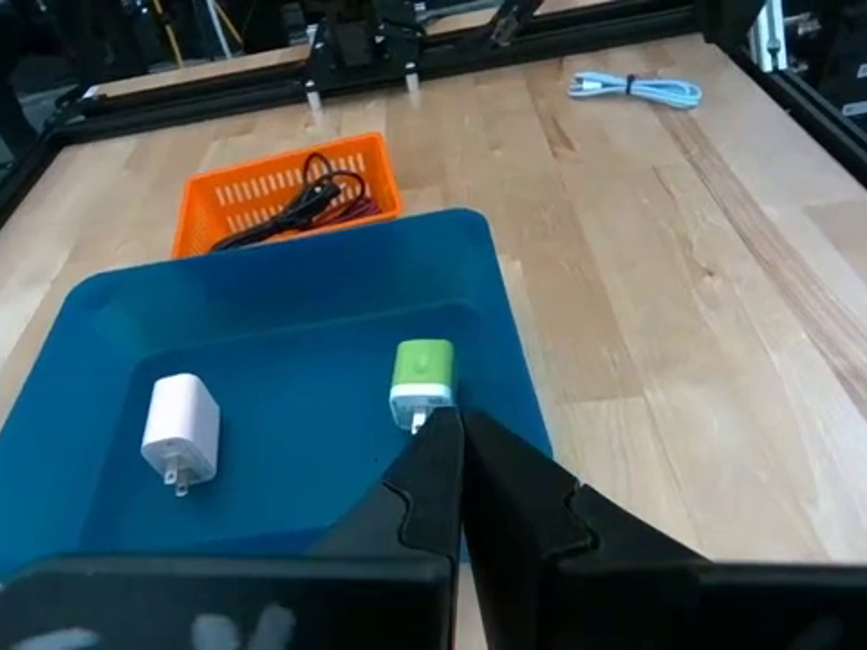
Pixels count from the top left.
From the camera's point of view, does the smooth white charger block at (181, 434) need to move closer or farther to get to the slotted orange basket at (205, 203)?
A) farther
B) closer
A

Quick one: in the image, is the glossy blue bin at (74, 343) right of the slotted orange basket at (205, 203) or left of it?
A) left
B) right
A

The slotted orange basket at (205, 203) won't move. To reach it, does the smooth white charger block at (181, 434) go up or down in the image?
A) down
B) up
B

